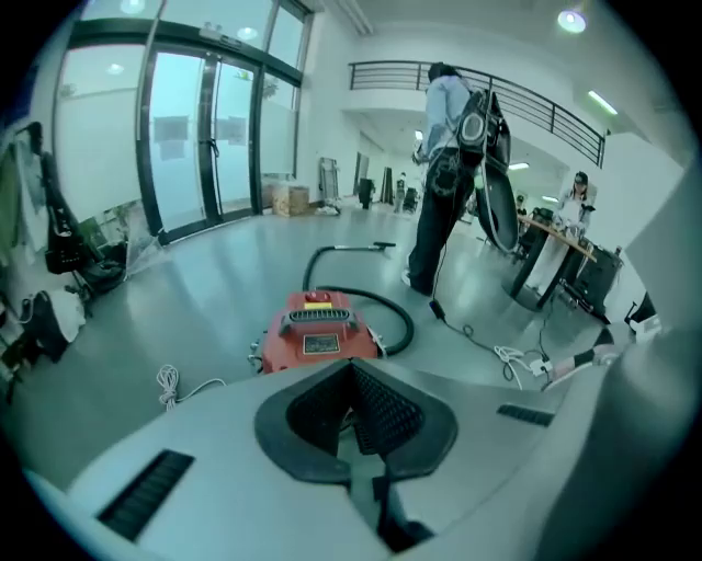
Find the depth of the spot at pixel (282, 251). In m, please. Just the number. 1.487
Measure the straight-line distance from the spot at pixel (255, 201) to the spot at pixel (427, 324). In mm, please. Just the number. 2948
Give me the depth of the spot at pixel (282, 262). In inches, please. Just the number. 52.0
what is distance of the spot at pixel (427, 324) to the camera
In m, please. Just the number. 0.866
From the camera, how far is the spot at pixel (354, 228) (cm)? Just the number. 233.1
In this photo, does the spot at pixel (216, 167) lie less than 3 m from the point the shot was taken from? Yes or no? yes
